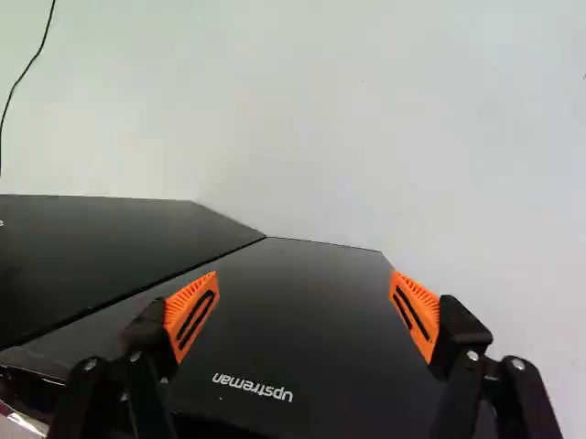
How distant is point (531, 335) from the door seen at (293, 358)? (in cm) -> 108.3 cm.
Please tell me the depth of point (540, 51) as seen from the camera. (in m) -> 0.702 m.
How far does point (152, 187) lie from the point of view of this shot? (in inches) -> 40.2 in.
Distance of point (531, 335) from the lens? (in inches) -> 31.5 in.
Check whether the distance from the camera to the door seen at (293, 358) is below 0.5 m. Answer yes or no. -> Yes.
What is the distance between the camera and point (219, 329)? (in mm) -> 252 mm.
